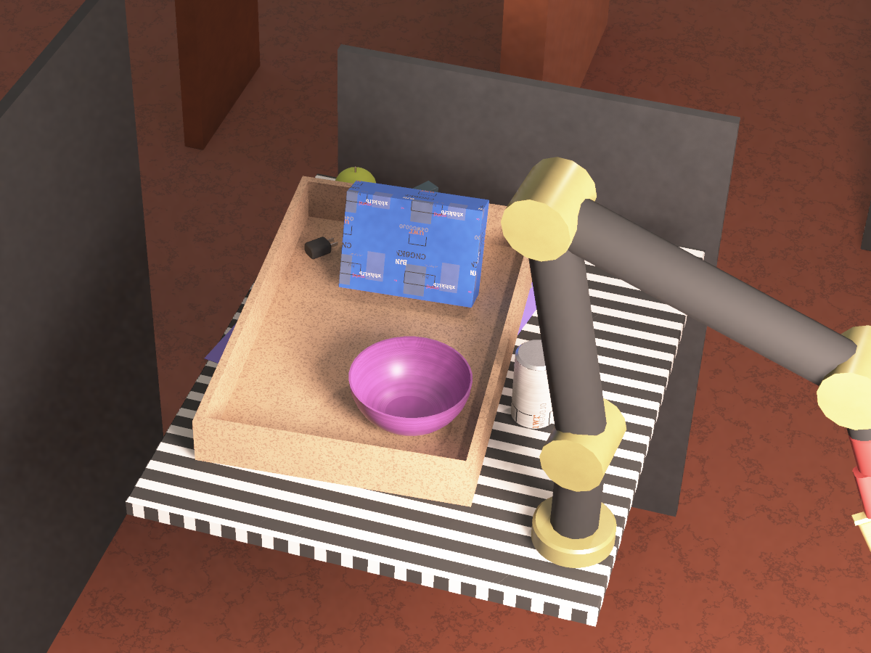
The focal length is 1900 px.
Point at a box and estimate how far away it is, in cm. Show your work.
Pixel: (413, 243)
Opposite edges: (343, 233), (482, 254)
Apparent span = √((482 − 343)² + (254 − 233)²) = 141 px
Physical span ≈ 21.9 cm
Depth = focal length × physical span ÷ apparent span = 1900 × 21.9 ÷ 141 = 295.1 cm
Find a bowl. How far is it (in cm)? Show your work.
Pixel: (410, 384)
Opposite edges: (350, 386), (471, 386)
Apparent span = 471 − 350 = 121 px
Physical span ≈ 17.6 cm
Depth = focal length × physical span ÷ apparent span = 1900 × 17.6 ÷ 121 = 276.4 cm
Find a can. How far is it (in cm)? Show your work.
Pixel: (530, 387)
Opposite edges: (521, 344), (534, 428)
Apparent span = √((534 − 521)² + (428 − 344)²) = 85 px
Physical span ≈ 12.9 cm
Depth = focal length × physical span ÷ apparent span = 1900 × 12.9 ÷ 85 = 288.4 cm
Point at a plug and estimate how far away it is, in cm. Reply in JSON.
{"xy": [319, 247], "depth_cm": 303.9}
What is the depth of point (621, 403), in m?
2.816
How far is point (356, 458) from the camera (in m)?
2.629
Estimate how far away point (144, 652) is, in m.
3.408
